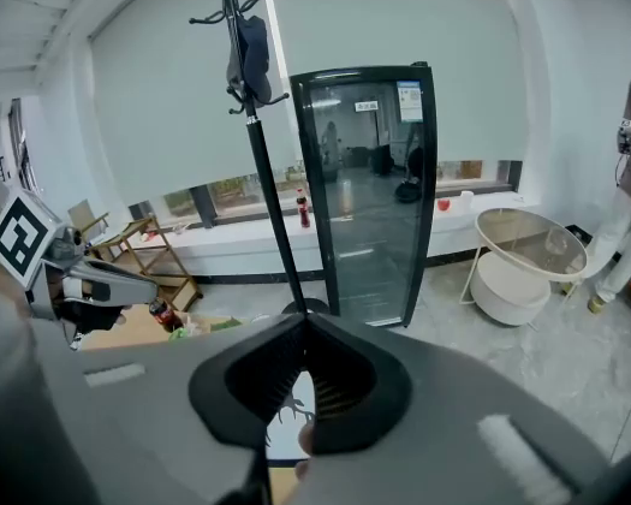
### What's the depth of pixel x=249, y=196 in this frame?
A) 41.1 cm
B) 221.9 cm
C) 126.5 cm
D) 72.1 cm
C

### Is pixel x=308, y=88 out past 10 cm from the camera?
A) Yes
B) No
A

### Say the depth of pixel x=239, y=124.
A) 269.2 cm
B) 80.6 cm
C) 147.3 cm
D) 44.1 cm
B

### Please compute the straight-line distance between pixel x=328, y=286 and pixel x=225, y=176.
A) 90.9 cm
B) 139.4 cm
A

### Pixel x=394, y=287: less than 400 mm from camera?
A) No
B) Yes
A

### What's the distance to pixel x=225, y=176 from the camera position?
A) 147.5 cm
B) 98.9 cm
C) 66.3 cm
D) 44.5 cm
B

